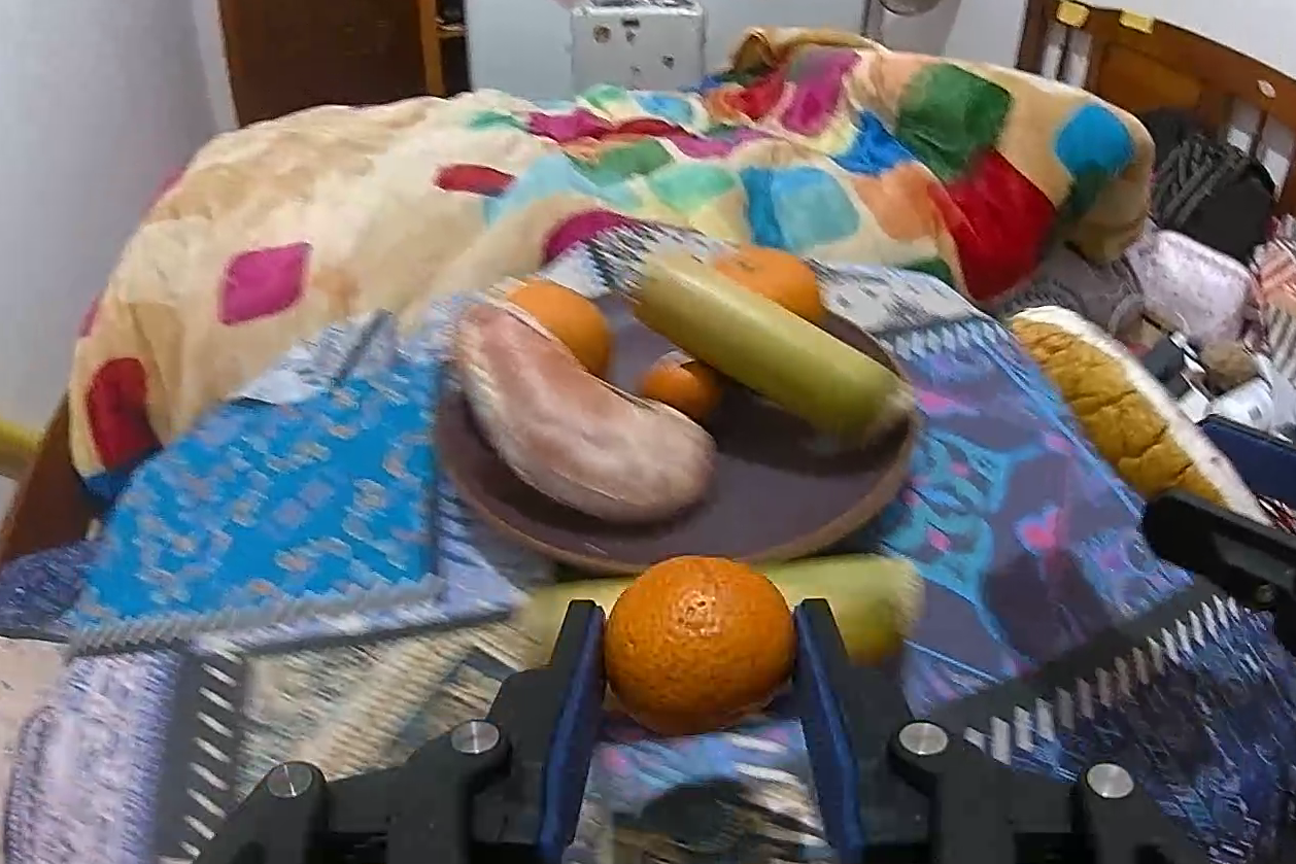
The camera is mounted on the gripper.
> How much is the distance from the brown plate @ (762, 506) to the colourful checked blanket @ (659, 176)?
about 480 mm
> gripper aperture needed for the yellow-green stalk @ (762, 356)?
about 33 mm
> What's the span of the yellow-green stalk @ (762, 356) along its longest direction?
about 110 mm
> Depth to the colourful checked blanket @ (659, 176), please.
about 596 mm
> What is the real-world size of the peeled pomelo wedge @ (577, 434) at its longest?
about 100 mm
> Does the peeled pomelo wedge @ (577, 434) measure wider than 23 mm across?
yep
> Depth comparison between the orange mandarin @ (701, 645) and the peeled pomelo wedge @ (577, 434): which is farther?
the peeled pomelo wedge
